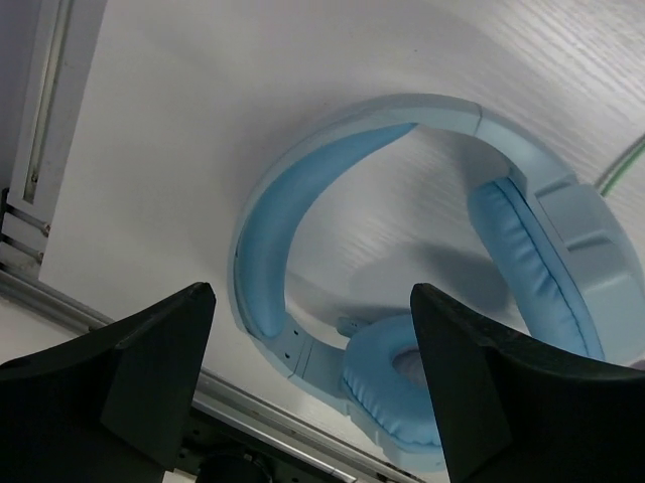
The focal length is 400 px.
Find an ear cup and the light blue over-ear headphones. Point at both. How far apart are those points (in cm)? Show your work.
Ear cup: pixel (551, 306), depth ~ 15.0 cm
Light blue over-ear headphones: pixel (562, 254), depth ~ 14.8 cm
Gap across the image ~ 2.0 cm
Depth gap = 15.0 - 14.8 = 0.2 cm
Distance = sqrt(gap across the image**2 + depth gap**2) = sqrt(2.0**2 + 0.2**2) = 2.0 cm
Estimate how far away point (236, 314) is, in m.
0.213
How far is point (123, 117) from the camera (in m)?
0.238
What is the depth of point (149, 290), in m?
0.295
